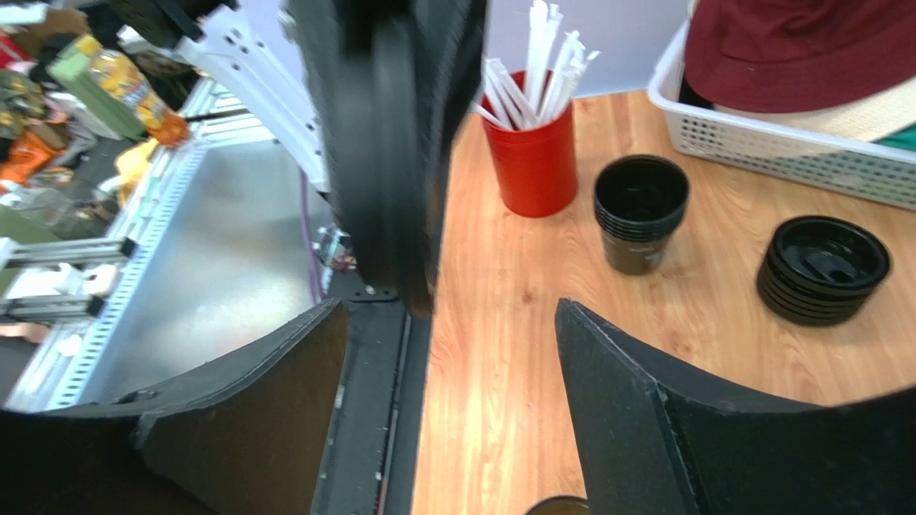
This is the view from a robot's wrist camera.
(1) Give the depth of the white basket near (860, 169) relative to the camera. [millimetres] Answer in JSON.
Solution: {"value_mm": 468}
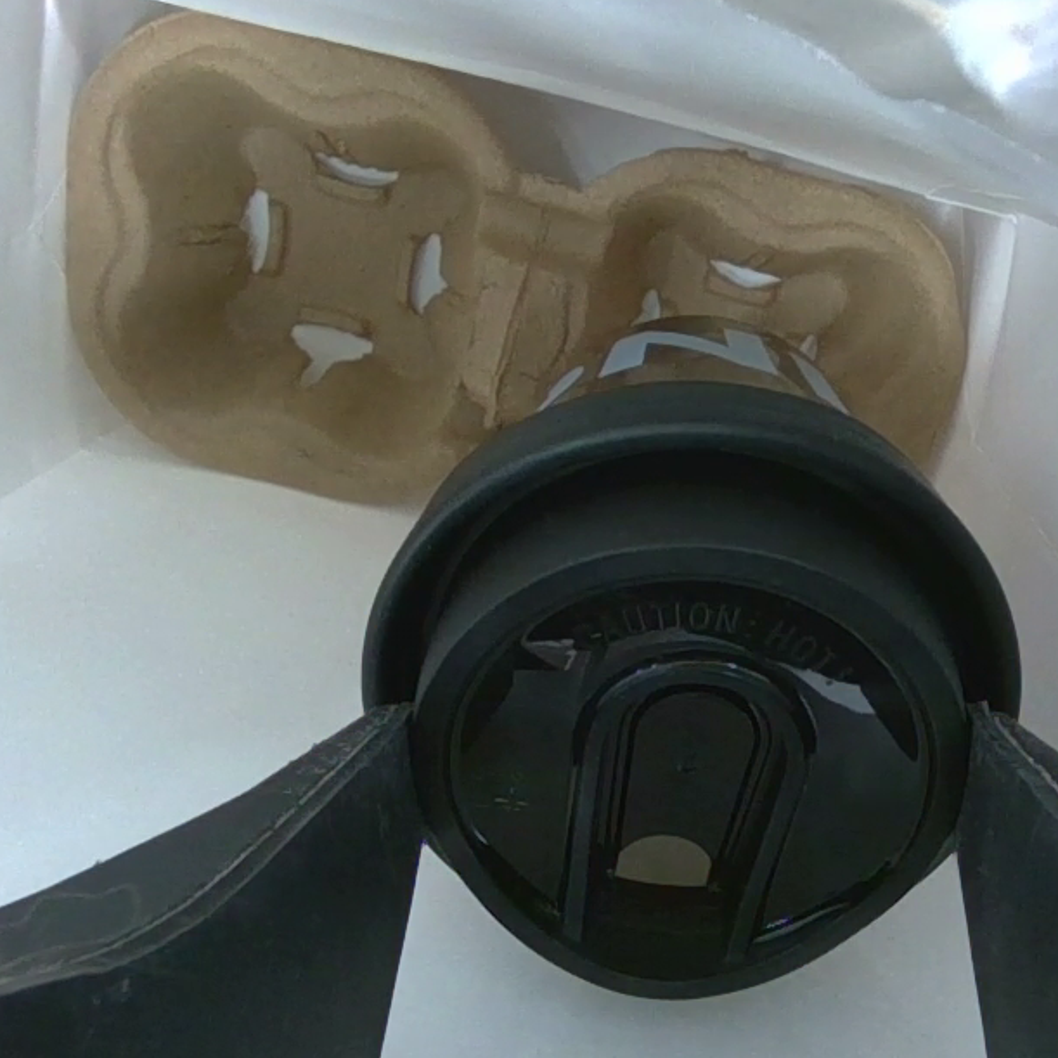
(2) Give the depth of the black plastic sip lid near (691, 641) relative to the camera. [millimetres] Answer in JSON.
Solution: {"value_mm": 136}
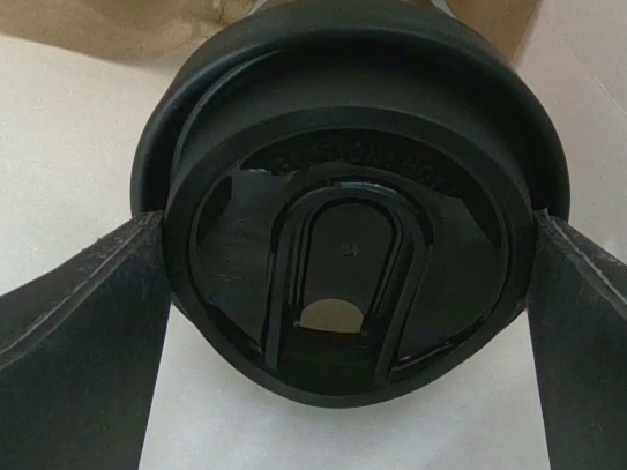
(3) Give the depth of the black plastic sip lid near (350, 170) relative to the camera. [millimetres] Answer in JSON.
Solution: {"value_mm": 133}
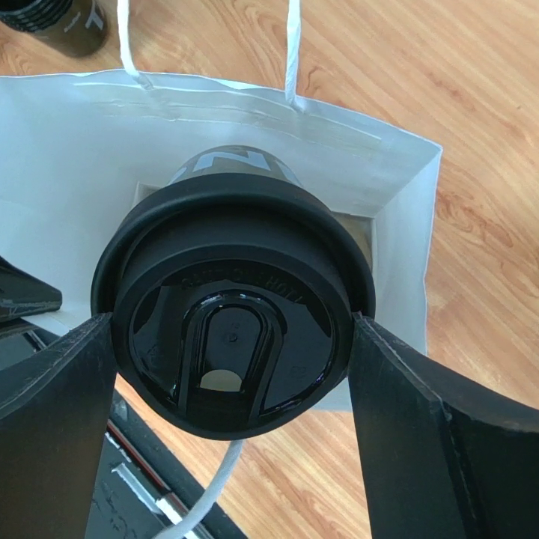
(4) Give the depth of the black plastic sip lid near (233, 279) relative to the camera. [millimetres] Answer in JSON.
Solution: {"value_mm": 135}
